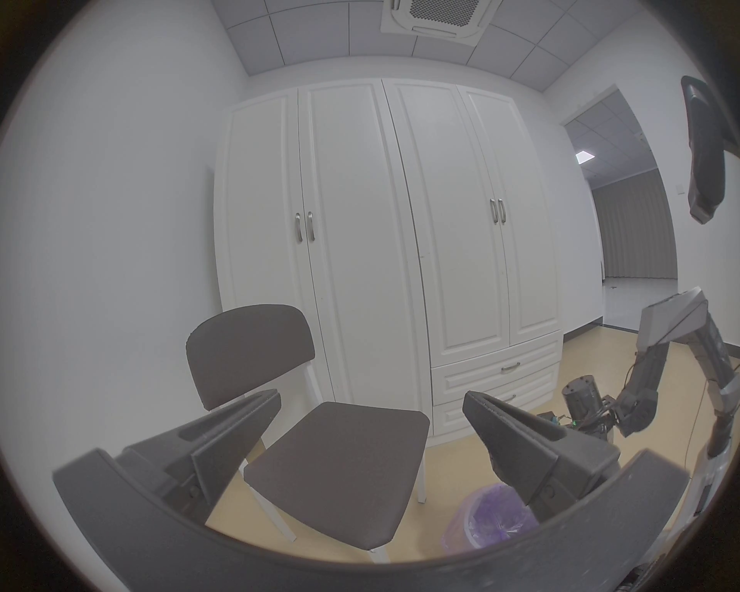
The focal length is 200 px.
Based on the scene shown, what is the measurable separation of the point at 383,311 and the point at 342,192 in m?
0.469

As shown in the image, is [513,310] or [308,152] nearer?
[308,152]

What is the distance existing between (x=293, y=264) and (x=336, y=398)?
1.805 feet

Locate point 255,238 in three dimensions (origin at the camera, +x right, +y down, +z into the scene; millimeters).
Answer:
(-435, -224, 679)

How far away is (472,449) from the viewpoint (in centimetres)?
72.0

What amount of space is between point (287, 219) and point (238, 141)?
0.485 m

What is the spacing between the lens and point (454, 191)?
2.342ft

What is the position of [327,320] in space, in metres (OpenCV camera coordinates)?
(-0.158, 0.083, 0.720)

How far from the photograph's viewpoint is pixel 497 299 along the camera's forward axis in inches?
29.98

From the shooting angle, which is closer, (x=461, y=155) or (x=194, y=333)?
(x=194, y=333)

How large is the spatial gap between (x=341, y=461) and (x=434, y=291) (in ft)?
2.037

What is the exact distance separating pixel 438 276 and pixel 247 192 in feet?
2.707

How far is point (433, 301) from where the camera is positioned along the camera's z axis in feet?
2.431

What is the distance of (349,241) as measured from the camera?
0.703m

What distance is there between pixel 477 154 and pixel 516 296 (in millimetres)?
664

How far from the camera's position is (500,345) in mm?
778

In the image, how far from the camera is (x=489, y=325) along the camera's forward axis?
76.7 cm

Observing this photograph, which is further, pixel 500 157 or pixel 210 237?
pixel 210 237

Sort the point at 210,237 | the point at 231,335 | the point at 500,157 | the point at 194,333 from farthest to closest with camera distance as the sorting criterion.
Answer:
1. the point at 210,237
2. the point at 500,157
3. the point at 231,335
4. the point at 194,333

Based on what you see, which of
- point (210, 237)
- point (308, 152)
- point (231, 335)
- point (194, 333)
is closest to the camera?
point (194, 333)

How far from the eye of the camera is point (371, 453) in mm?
383

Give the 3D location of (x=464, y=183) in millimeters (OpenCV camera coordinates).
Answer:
(393, -475, 714)

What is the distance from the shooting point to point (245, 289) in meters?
0.691
